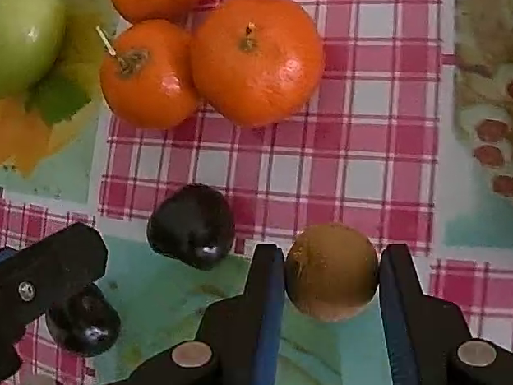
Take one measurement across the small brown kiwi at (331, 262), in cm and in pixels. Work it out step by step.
Actual size ≈ 2.3 cm
Edge pixels: (328, 223), (336, 316)
Size in pixels = √((336 − 328)² + (316 − 223)²) = 93 px
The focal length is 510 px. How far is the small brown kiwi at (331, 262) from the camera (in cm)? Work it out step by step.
Distance = focal length × actual size / size in pixels = 510 × 2.3 / 93 = 12.6 cm
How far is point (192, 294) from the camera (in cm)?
15.8
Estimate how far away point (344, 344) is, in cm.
14.3
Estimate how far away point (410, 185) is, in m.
0.149
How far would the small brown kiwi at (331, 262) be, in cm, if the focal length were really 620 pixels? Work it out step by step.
Distance = focal length × actual size / size in pixels = 620 × 2.3 / 93 = 15.3 cm
